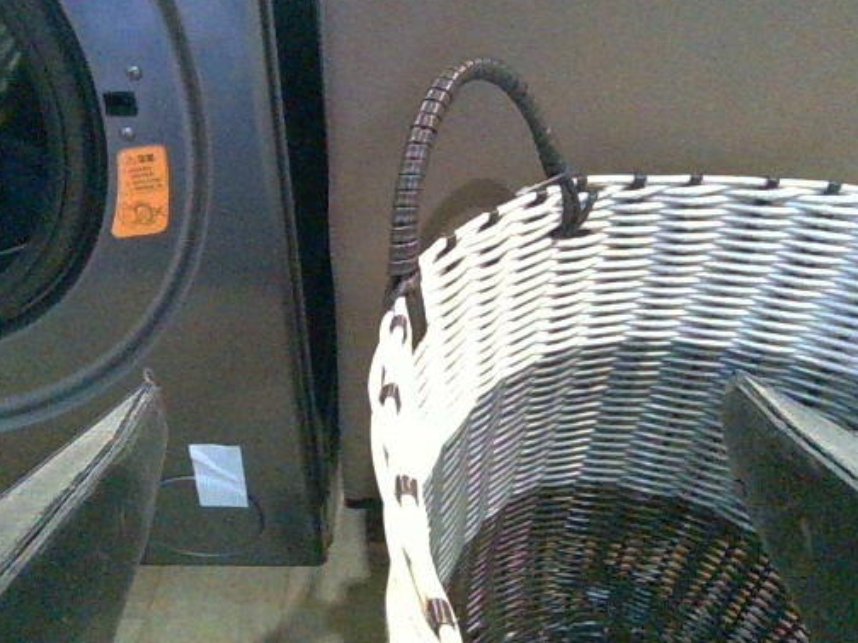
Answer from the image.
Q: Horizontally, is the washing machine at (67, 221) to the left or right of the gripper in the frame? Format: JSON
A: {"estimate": "left"}
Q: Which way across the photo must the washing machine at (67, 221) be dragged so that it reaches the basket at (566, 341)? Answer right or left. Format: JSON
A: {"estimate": "right"}
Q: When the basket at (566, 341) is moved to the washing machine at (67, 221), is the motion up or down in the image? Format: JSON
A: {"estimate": "up"}
